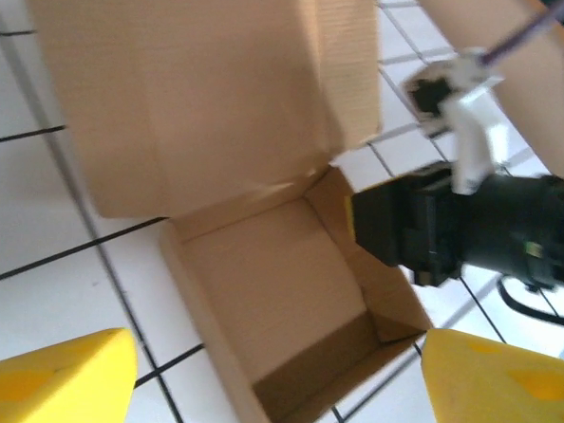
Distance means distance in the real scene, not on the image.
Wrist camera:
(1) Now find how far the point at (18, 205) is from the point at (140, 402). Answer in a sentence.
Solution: It's about 158 mm.
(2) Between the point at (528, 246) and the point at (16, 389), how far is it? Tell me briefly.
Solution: About 215 mm, straight-line.
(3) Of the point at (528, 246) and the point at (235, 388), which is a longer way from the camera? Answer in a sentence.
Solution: The point at (235, 388) lies farther out.
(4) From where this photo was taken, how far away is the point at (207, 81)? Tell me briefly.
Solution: About 237 mm from the camera.
